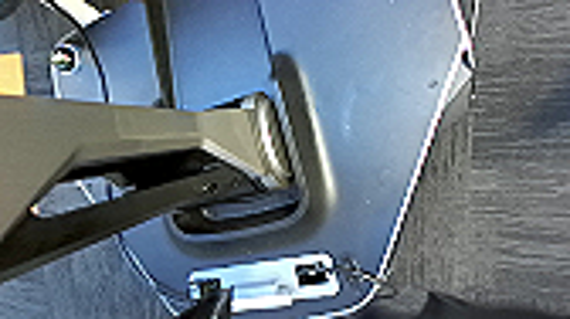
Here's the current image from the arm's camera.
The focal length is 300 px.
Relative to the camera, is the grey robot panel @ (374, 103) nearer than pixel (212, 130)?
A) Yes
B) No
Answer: B) No
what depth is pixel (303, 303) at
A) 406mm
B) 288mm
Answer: A) 406mm
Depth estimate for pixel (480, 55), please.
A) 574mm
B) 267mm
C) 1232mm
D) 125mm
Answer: A) 574mm
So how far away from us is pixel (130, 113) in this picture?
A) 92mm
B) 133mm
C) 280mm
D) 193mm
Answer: D) 193mm
